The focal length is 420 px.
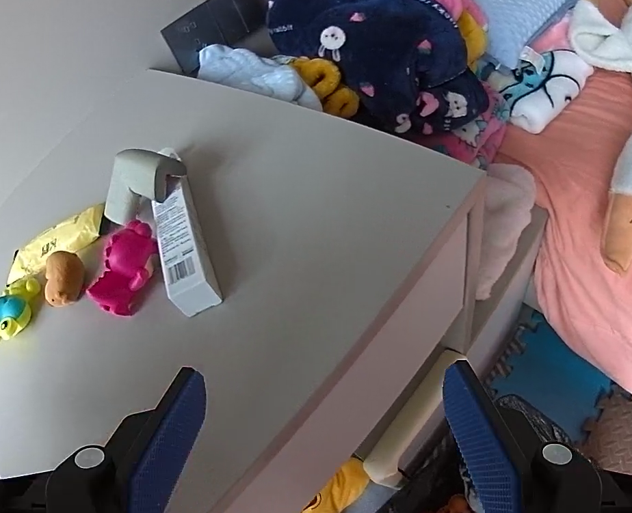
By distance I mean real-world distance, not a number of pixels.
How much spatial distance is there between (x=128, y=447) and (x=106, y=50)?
55.9cm

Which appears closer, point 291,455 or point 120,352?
point 291,455

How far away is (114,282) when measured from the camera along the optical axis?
263 mm

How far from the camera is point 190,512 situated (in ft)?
0.624

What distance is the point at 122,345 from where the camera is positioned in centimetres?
26.3

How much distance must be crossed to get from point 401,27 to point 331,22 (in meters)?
0.100

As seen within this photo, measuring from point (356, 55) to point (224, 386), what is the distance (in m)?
0.409

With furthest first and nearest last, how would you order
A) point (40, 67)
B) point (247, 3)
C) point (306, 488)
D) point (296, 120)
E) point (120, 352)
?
point (247, 3)
point (40, 67)
point (296, 120)
point (306, 488)
point (120, 352)

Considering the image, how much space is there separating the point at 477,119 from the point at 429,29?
0.166 metres

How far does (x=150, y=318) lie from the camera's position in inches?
10.58

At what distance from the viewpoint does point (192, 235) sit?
264 millimetres

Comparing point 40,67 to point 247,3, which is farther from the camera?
point 247,3

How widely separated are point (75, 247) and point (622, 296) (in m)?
0.755

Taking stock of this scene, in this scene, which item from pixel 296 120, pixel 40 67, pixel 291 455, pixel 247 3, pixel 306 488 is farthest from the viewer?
pixel 247 3

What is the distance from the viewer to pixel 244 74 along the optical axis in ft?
1.780

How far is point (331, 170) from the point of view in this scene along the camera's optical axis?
0.298m

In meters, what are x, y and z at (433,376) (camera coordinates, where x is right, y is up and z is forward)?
(0.148, -0.152, 0.502)

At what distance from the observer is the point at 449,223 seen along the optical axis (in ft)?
0.821

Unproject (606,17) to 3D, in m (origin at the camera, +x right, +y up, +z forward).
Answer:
(0.759, 0.638, 0.773)

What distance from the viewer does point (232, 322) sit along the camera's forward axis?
0.250 m

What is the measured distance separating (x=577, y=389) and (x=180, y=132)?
0.935m

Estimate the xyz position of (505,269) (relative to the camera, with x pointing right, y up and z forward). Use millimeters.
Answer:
(274, -18, 565)

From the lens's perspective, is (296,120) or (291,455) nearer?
(291,455)
